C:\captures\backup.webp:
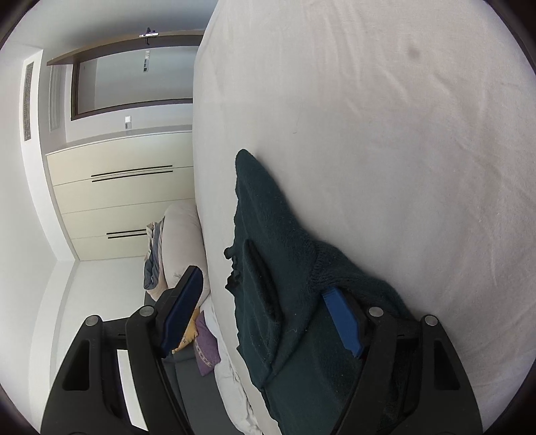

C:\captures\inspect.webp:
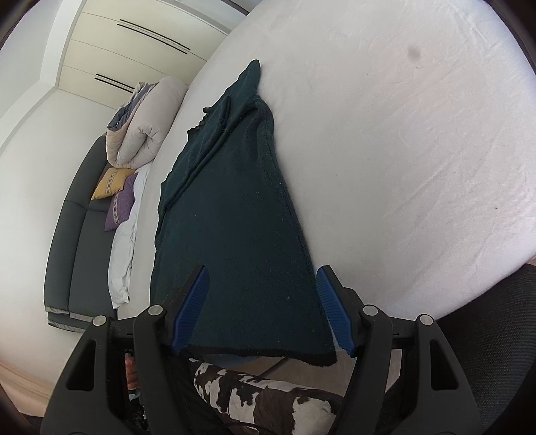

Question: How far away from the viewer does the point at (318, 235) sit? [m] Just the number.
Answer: 0.18

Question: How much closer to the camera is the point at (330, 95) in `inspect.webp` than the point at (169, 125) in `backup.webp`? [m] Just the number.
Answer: 2.25

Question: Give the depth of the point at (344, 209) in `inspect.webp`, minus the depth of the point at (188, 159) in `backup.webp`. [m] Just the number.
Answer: -2.42

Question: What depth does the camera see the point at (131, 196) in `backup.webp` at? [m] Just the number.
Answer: 2.45

